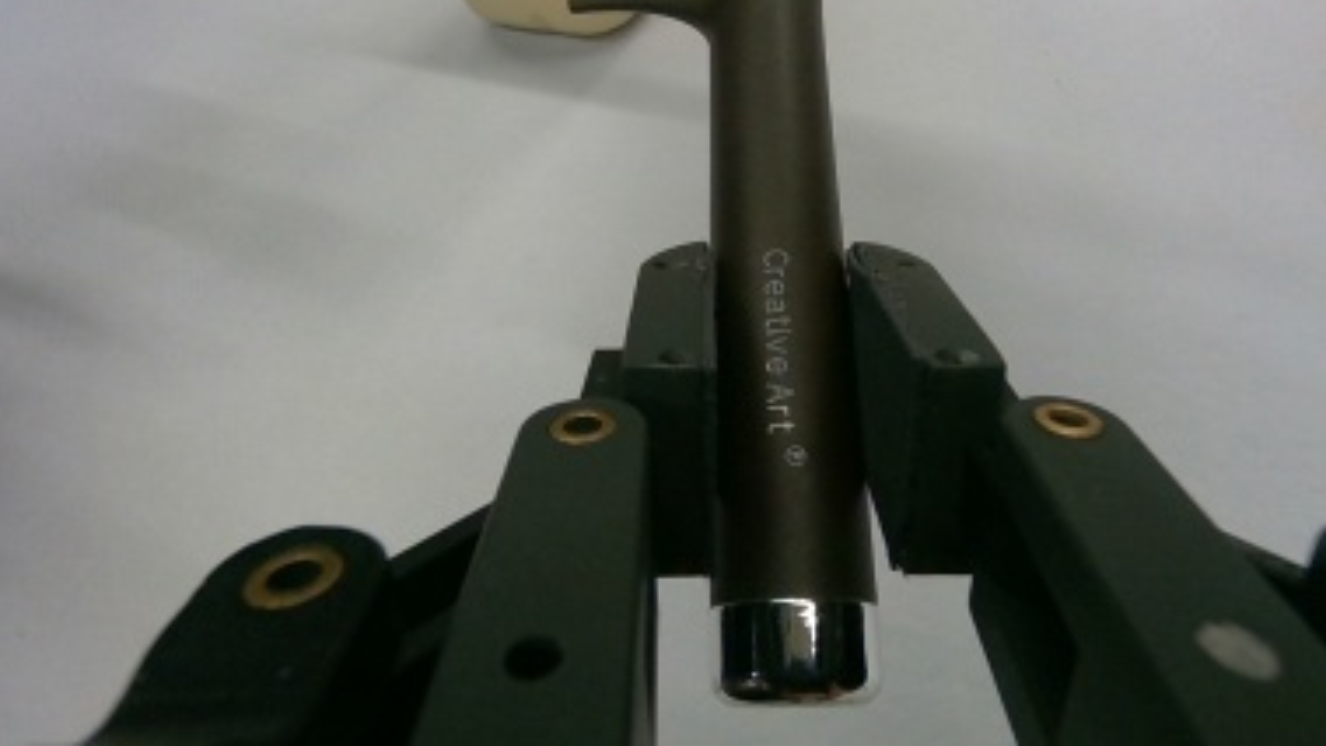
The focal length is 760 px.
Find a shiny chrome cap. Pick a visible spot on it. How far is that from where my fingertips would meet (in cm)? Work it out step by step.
Where the fingertips would meet: at (786, 369), depth ~ 11.2 cm
Shiny chrome cap: at (795, 660), depth ~ 7.5 cm
Ahead = object depth - fingertip depth = 7.5 - 11.2 = -3.7 cm
Right of the fingertips ~ -0.2 cm
Down from the fingertips ~ 2.7 cm
Distance = sqrt(ahead**2 + right**2 + down**2) = sqrt((-3.7)**2 + (-0.2)**2 + 2.7**2) = 4.6 cm
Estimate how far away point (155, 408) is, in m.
0.25
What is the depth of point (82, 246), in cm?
30.4
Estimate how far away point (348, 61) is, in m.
0.33
